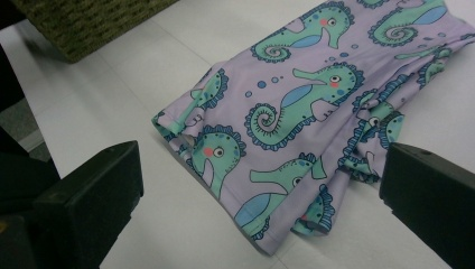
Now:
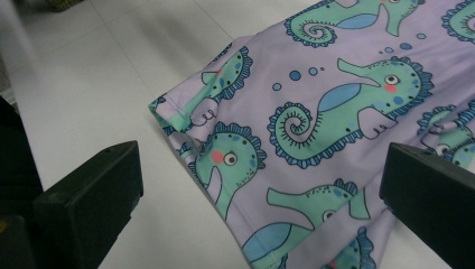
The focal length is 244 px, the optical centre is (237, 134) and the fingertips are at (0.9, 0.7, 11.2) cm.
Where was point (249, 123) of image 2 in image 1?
[230, 123]
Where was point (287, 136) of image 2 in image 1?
[260, 129]
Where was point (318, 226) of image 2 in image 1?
[291, 191]
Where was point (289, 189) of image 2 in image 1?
[266, 168]
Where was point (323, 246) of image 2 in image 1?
[295, 204]
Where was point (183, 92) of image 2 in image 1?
[177, 106]
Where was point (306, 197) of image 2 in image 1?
[279, 172]
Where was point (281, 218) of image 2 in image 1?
[262, 190]
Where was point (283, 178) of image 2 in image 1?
[261, 161]
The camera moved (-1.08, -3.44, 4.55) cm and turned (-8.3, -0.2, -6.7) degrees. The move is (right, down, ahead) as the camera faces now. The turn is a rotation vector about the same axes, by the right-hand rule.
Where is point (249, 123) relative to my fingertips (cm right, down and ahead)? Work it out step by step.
Same point in image 1: (230, 123)
Lens distortion: small
With the camera's turn undone = (230, 123) rotated by (8.3, 0.2, 6.7) degrees = (234, 86)
Parallax in y = 86 - 123 = -37 px
Pixels from centre = 86 - 134 = -48 px
Depth = (focal length * move down - pixels from centre * move ahead) / parallax = (244 * (-3.44) - (-48) * 4.55) / (-37) = (-839.36 - (-218.4)) / (-37) = -620.96 / (-37) = 16.8 cm
Right of the camera = (x - centre x) * depth / focal length = (249 - 237) * 16.8 / 244 = 0.8 cm
Down from the camera = (y - centre y) * depth / focal length = (123 - 134) * 16.8 / 244 = -0.8 cm
From the fingertips = (right, down, depth) - fingertips = (0.8, -0.8, 16.8) - (0.9, 0.7, 11.2) = (-0.1, -1.5, 5.6) cm
If I closed now, would that point be between the fingertips? no
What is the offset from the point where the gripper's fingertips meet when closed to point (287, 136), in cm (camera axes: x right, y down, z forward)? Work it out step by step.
Same point in image 1: (260, 129)
Lens distortion: small
With the camera's turn undone = (260, 129) rotated by (8.3, 0.2, 6.7) degrees = (264, 96)
Parallax in y = 96 - 136 = -40 px
Pixels from centre = 96 - 134 = -38 px
Depth = (focal length * move down - pixels from centre * move ahead) / parallax = (244 * (-3.44) - (-38) * 4.55) / (-40) = (-839.36 - (-172.9)) / (-40) = -666.46 / (-40) = 16.7 cm
Right of the camera = (x - centre x) * depth / focal length = (287 - 237) * 16.7 / 244 = 3.4 cm
Down from the camera = (y - centre y) * depth / focal length = (136 - 134) * 16.7 / 244 = 0.1 cm
From the fingertips = (right, down, depth) - fingertips = (3.4, 0.1, 16.7) - (0.9, 0.7, 11.2) = (2.5, -0.6, 5.5) cm
If I closed now, would that point be between the fingertips? no
